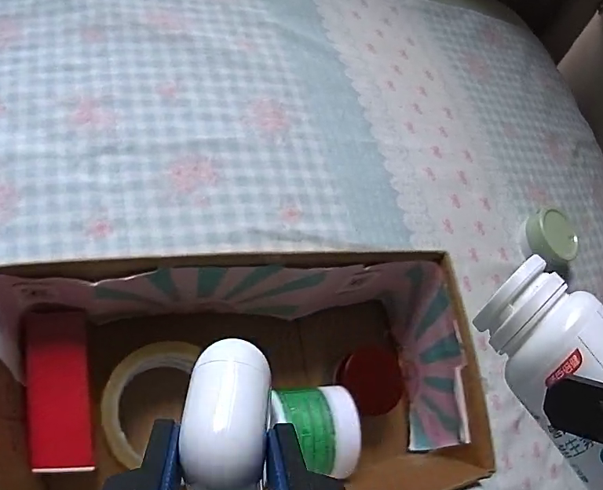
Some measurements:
more remote of the point at 6,353 and the point at 261,183 = The point at 261,183
distance from camera to the point at 279,295 = 13.1 inches
deeper object, the point at 111,432 vs the point at 147,195 = The point at 147,195
the point at 287,308 z-depth = 13.8 inches
